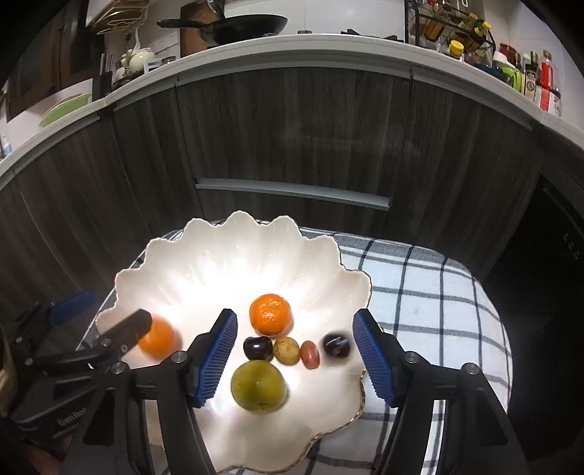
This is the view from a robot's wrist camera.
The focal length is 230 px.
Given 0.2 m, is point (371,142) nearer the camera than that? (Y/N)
N

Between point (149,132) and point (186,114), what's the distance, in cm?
18.0 cm

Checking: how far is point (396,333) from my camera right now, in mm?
228 mm

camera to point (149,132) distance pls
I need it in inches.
21.3 in

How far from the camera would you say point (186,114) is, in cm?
48.6 cm

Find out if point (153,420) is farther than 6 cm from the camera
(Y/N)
Y

